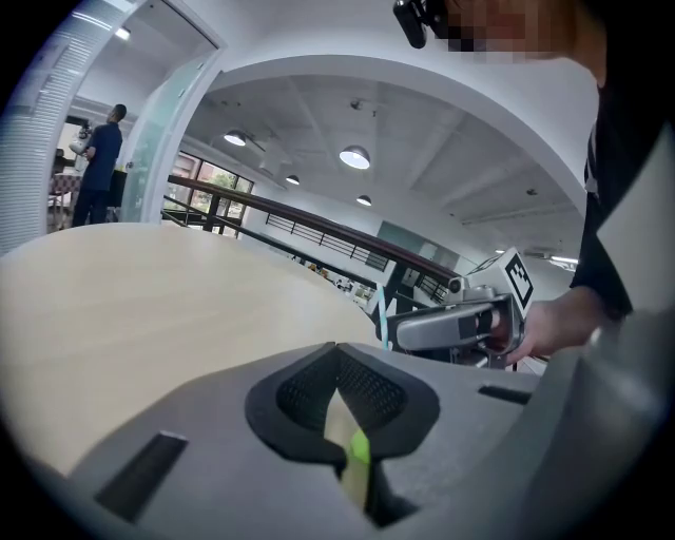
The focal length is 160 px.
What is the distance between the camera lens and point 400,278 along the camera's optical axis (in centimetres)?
77.9

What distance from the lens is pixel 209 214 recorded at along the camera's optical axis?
96.8 centimetres

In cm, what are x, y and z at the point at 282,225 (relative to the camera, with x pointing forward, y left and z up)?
(682.1, 244.1, 193.8)

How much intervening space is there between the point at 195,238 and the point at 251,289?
390mm

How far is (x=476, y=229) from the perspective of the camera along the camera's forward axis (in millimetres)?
5126

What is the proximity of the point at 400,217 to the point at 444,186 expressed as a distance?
2089 mm

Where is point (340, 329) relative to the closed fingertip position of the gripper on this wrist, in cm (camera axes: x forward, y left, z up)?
(23.5, 0.0, -8.6)

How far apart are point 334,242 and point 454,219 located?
502.5cm

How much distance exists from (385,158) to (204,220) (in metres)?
6.016

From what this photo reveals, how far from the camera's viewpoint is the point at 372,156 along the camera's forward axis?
3.976 metres

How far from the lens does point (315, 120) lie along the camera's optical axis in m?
2.899

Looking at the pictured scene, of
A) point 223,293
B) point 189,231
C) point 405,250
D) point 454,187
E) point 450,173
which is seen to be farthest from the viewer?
point 454,187

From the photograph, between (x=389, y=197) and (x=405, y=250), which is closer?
(x=405, y=250)

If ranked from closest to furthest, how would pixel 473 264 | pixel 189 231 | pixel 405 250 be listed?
pixel 189 231 < pixel 405 250 < pixel 473 264

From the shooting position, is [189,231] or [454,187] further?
[454,187]

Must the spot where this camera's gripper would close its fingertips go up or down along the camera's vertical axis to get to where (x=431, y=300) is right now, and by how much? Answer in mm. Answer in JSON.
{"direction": "down", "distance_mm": 1094}

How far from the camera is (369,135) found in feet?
10.106

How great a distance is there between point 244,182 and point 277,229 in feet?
7.982

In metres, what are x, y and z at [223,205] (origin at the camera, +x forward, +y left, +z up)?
(4.893, 4.155, 2.317)

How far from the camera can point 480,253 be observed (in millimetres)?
5468

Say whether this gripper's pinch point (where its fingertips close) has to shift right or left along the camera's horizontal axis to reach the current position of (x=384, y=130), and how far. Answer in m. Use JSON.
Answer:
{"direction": "right", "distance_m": 1.046}

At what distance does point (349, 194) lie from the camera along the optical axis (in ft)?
19.545

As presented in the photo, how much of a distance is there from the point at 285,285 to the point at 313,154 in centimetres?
574.4

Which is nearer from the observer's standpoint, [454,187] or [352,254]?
[454,187]

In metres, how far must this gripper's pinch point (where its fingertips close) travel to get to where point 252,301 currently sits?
0.283

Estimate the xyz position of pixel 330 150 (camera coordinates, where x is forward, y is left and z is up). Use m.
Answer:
(4.237, 0.176, 3.633)

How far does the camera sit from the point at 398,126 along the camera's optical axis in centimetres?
247.9
